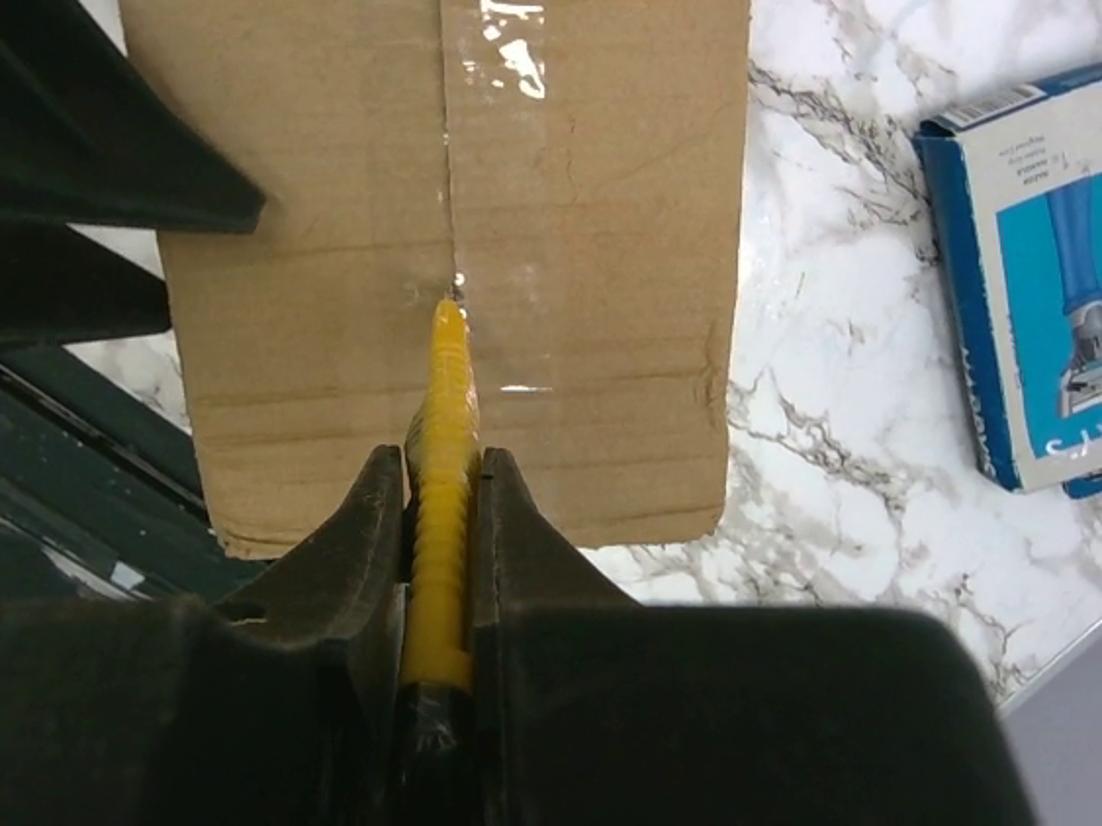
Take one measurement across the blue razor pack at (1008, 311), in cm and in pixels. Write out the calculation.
True size ≈ 19.3 cm
Edges: (1008, 91), (1008, 486)
Size in pixels = 486 − 91 = 395 px
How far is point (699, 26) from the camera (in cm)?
18.1
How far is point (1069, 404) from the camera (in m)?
0.38
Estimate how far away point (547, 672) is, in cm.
3.5
